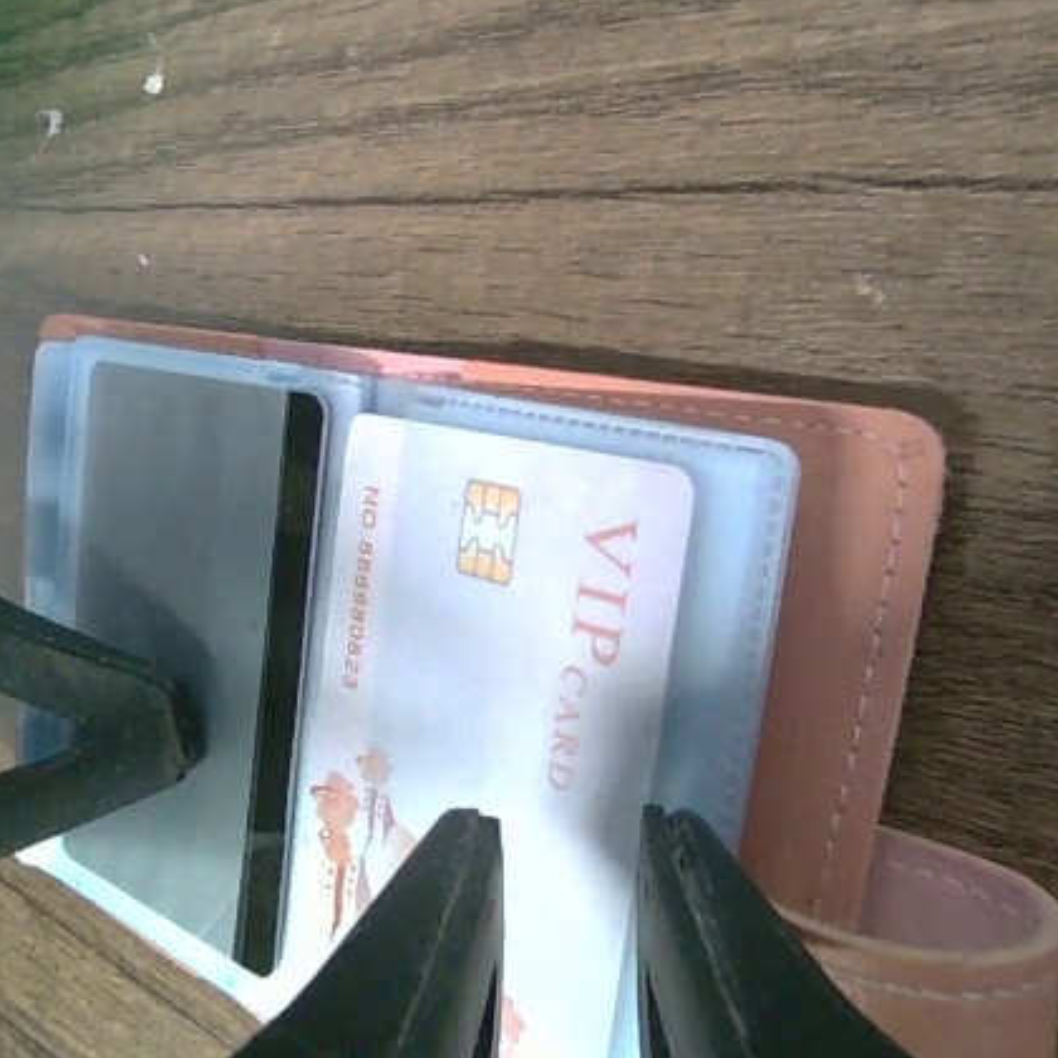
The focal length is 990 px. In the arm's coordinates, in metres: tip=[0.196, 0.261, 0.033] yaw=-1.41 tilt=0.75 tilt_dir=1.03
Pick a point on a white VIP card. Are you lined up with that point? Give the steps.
White VIP card: pixel (489, 678)
Spot straight below the gripper: (630, 842)
Gap right in the picture ≈ -0.019 m
Gap up in the picture ≈ 0.015 m
Picture right, in the arm's axes = (cos(yaw), sin(yaw)) = (cos(-1.41), sin(-1.41)) = (0.160, -0.987)
Picture up, in the arm's axes = (-sin(yaw), cos(yaw)) = (0.987, 0.160)
Move = gap right × picture right + gap up × picture up = -0.019 × (0.160, -0.987) + 0.015 × (0.987, 0.160) = (0.012, 0.021) m
Target = tip + move = (0.196, 0.261) + (0.012, 0.021) = (0.208, 0.282) m
Length of the move = √(0.012² + 0.021²) = 0.024 m
Lined up (within 0.02 m)? 0.024 ≥ 0.02, so no
